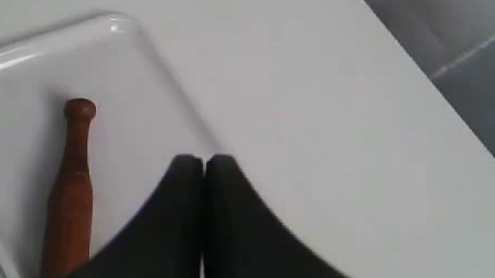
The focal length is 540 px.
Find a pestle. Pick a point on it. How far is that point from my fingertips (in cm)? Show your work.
Where the fingertips would meet: at (203, 222), depth ≈ 12.0 cm
Pestle: at (73, 185), depth ≈ 37.9 cm
Forward = object depth - fingertip depth = 37.9 - 12.0 = 25.9 cm
Right of the fingertips ≈ -8.7 cm
Down from the fingertips ≈ 4.7 cm
Straight-line distance = √(forward² + right² + down²) = √(25.9² + (-8.7)² + 4.7²) = 27.7 cm
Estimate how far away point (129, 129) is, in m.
0.45
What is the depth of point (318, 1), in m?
0.60
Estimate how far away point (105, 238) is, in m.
0.40
